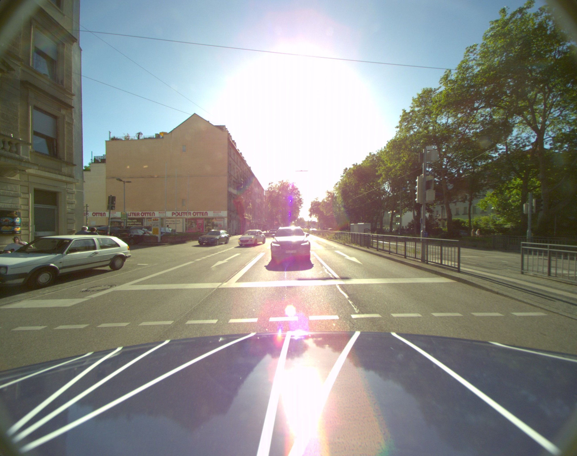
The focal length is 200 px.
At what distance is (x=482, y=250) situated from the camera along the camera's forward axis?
13644mm

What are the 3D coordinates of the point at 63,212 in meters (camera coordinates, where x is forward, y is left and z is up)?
(10.09, 11.28, 0.86)

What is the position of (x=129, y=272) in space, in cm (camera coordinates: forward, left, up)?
(855, 675, -177)

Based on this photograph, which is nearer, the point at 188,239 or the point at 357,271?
the point at 357,271

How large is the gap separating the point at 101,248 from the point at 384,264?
12.1 metres

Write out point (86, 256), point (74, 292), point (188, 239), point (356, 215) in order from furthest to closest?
point (356, 215) → point (188, 239) → point (86, 256) → point (74, 292)

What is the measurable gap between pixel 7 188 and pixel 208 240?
12426 millimetres

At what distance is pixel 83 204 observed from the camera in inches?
436

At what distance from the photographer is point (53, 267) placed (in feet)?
19.7

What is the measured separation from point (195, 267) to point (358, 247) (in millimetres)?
10389

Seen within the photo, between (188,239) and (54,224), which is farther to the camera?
(188,239)

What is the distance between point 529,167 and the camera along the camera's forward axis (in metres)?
22.1

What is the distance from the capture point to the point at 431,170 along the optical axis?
3025cm

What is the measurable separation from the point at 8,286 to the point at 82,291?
1.37 m

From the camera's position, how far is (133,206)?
127 feet

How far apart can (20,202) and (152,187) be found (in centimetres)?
3388

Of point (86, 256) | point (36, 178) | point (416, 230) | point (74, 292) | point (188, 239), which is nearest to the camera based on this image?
point (74, 292)

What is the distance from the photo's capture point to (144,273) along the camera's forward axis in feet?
27.7

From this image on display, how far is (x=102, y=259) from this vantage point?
753cm

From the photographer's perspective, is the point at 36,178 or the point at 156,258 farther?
the point at 156,258

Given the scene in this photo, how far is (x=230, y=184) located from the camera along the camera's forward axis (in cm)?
3881

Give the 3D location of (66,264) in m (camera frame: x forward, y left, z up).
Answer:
(6.32, 6.96, -1.08)

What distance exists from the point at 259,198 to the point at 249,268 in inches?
2556
